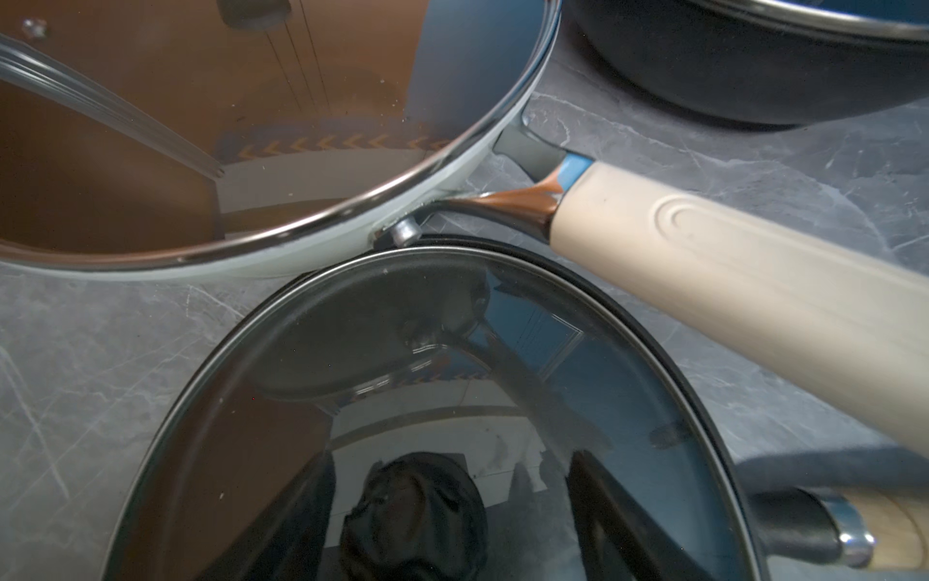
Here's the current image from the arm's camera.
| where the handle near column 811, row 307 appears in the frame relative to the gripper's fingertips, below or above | Above. |
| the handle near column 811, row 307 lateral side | Right. |
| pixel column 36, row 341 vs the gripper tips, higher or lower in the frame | Higher. |
